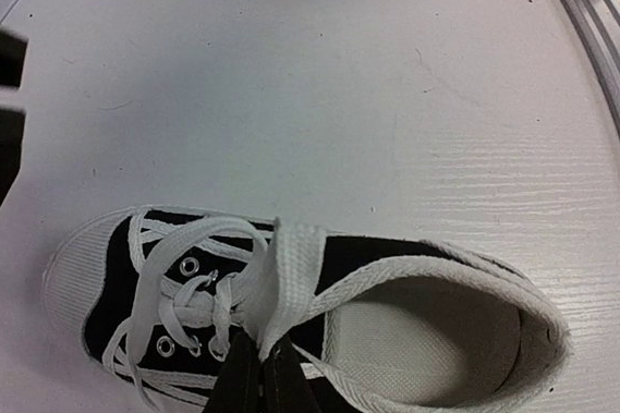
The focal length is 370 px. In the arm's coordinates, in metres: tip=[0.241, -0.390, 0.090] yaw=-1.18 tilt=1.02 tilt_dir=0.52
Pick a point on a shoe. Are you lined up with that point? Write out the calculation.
Shoe: at (423, 331)
Spot straight below the gripper: (303, 352)
Gap right in the picture ≈ 0.053 m
Gap up in the picture ≈ 0.002 m
Picture right, in the arm's axes = (cos(yaw), sin(yaw)) = (cos(-1.18), sin(-1.18)) = (0.381, -0.925)
Picture up, in the arm's axes = (-sin(yaw), cos(yaw)) = (0.925, 0.381)
Move = gap right * picture right + gap up * picture up = 0.053 * (0.381, -0.925) + 0.002 * (0.925, 0.381) = (0.022, -0.048) m
Target = tip + move = (0.241, -0.390) + (0.022, -0.048) = (0.263, -0.438) m
Length of the move = sqrt(0.022^2 + (-0.048)^2) = 0.053 m
Lined up (within 0.02 m)? 0.053 >= 0.02, so no
